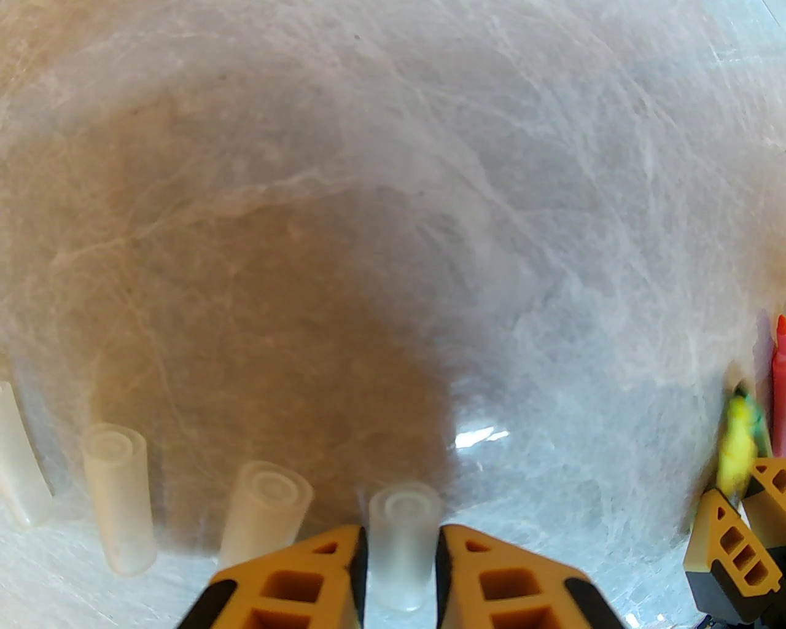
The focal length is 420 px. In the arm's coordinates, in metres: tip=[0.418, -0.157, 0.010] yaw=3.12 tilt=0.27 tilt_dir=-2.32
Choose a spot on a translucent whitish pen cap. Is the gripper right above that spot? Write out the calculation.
Translucent whitish pen cap: pixel (113, 451)
Going straight down, the gripper lands at: (369, 520)
Offset right in the picture: about -0.057 m
Offset up in the picture: about 0.025 m
Picture right, in the arm's axes = (cos(yaw), sin(yaw)) = (cos(3.12), sin(3.12)) = (-1.000, 0.022)
Picture up, in the arm's axes = (-sin(yaw), cos(yaw)) = (-0.022, -1.000)
Move = offset right * picture right + offset up * picture up = -0.057 * (-1.000, 0.022) + 0.025 * (-0.022, -1.000) = (0.056, -0.026) m
New position = tip + move = (0.418, -0.157) + (0.056, -0.026) = (0.474, -0.183) m
Distance to move = sqrt(0.056^2 + (-0.026)^2) = 0.062 m
Lined up (within 0.02 m)? 0.062 >= 0.02, so no
